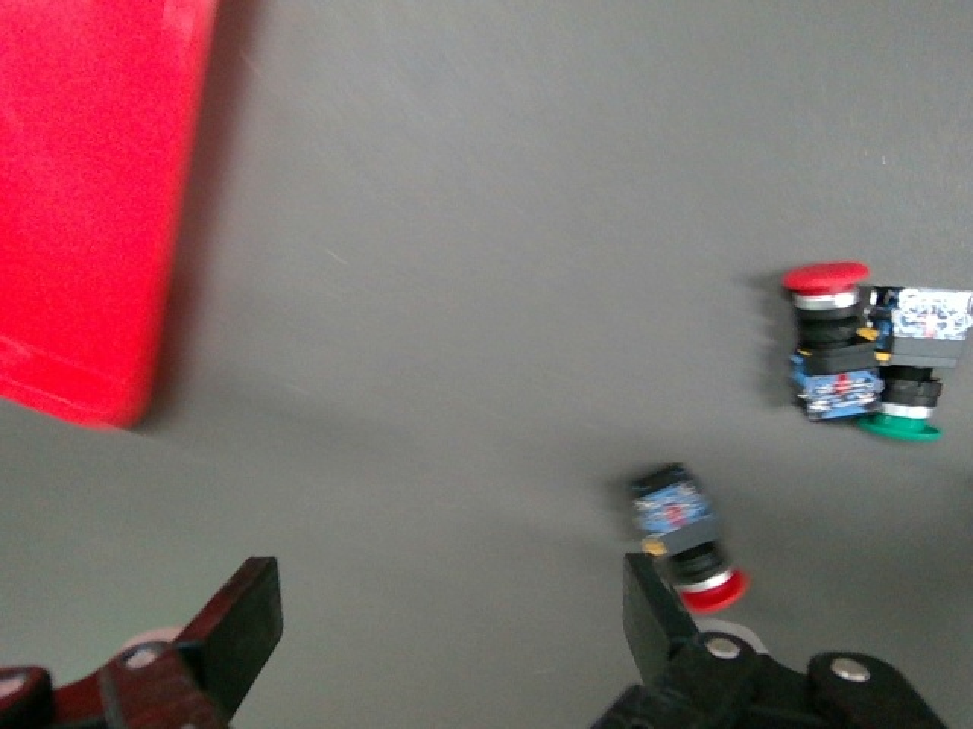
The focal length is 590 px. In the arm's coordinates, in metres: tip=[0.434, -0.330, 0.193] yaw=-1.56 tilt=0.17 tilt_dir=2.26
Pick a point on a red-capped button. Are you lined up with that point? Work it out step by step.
Red-capped button: at (836, 277)
Spot straight below the gripper: (515, 413)
Gap right in the picture ≈ 0.159 m
Gap up in the picture ≈ 0.079 m
Picture right, in the arm's axes = (cos(yaw), sin(yaw)) = (cos(-1.56), sin(-1.56)) = (0.011, -1.000)
Picture up, in the arm's axes = (-sin(yaw), cos(yaw)) = (1.000, 0.011)
Move = gap right × picture right + gap up × picture up = 0.159 × (0.011, -1.000) + 0.079 × (1.000, 0.011) = (0.081, -0.158) m
Target = tip + move = (0.434, -0.330) + (0.081, -0.158) = (0.515, -0.488) m
Distance to move = √(0.081² + (-0.158)²) = 0.178 m
Lined up (within 0.02 m)? 0.178 ≥ 0.02, so no
